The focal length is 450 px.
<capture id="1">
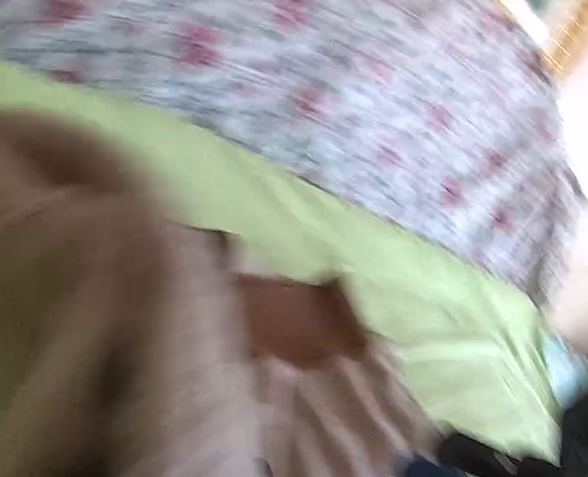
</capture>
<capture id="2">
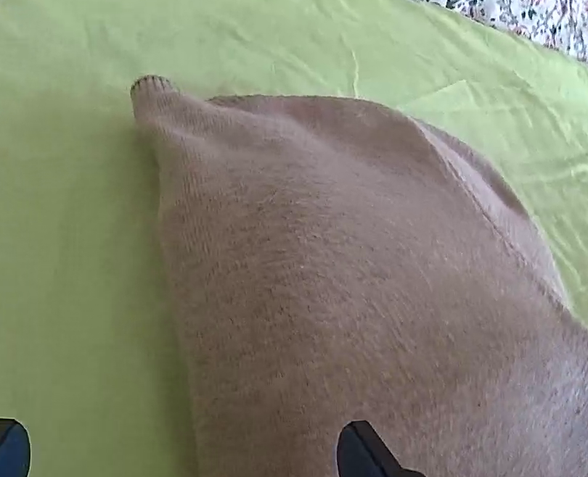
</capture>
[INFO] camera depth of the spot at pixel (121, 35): 38.1 cm.
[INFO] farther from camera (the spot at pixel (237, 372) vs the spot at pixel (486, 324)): The spot at pixel (486, 324).
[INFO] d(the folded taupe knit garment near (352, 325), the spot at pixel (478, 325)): 7.2 cm.
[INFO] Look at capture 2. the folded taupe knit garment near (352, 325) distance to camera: 18.4 cm.
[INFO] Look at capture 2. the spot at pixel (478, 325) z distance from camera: 20.6 cm.
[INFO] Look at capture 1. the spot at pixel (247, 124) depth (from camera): 51.1 cm.
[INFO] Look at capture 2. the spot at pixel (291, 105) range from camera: 30.4 cm.
